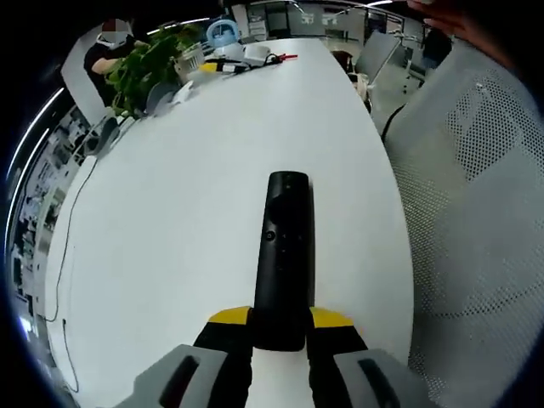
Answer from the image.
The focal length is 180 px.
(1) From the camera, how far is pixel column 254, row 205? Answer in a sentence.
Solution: In this image, the depth of pixel column 254, row 205 is roughly 170 millimetres.
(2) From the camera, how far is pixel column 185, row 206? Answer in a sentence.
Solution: In this image, the depth of pixel column 185, row 206 is roughly 181 millimetres.
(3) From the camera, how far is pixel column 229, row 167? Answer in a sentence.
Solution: In this image, the depth of pixel column 229, row 167 is roughly 198 millimetres.
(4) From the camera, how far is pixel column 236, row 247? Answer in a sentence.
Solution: In this image, the depth of pixel column 236, row 247 is roughly 152 millimetres.
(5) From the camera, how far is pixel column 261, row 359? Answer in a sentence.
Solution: In this image, the depth of pixel column 261, row 359 is roughly 107 millimetres.
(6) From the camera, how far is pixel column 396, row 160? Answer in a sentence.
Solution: In this image, the depth of pixel column 396, row 160 is roughly 171 millimetres.
